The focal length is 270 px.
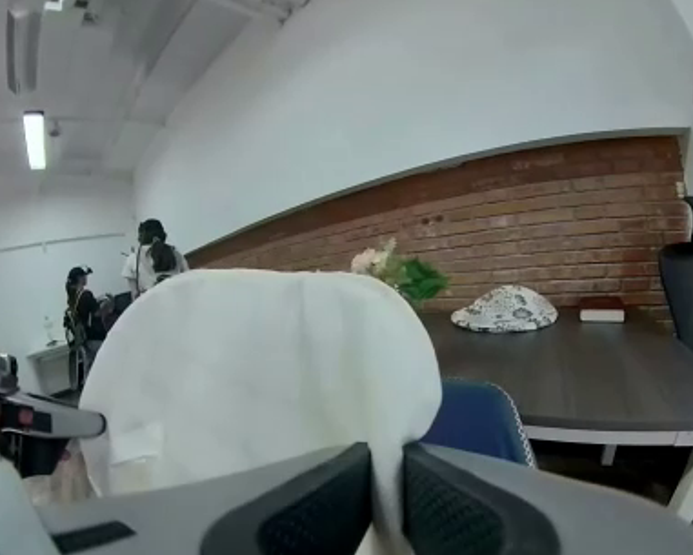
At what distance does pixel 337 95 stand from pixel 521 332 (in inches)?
55.64

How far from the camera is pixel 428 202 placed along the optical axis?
1.262 m

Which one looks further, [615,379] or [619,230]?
[619,230]

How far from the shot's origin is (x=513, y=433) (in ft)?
1.086

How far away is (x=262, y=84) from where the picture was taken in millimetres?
1706

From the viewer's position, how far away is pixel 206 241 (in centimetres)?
240.5

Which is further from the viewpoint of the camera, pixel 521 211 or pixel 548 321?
pixel 521 211

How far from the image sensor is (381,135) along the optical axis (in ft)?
4.001

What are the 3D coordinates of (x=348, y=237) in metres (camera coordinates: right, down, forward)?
(0.009, -0.231, 1.582)

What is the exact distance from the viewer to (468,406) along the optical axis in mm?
393

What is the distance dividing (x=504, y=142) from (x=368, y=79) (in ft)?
2.435

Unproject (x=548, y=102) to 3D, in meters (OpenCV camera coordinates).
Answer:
(0.708, -0.670, 0.769)

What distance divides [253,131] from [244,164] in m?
0.236

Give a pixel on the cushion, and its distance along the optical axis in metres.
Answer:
[253,368], 0.167 metres

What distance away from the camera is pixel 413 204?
4.294ft

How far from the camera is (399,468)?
90 mm

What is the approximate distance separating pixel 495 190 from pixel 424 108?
467 mm

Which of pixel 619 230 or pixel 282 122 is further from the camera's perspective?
pixel 282 122
